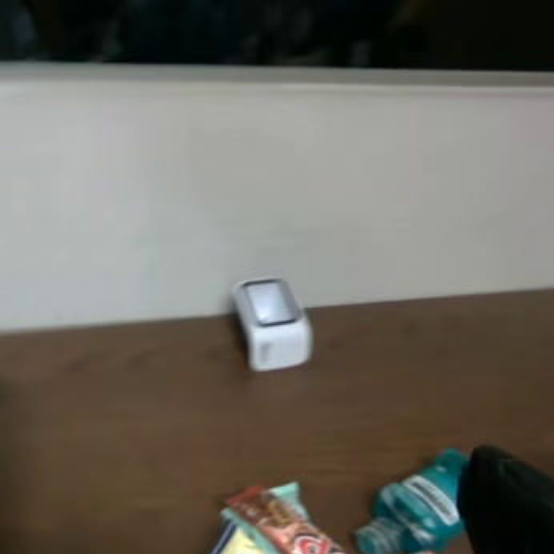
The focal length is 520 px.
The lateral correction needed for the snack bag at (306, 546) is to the right.
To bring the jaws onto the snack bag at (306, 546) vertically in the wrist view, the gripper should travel 14 in down.
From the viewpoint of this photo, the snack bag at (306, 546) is 19 in away.
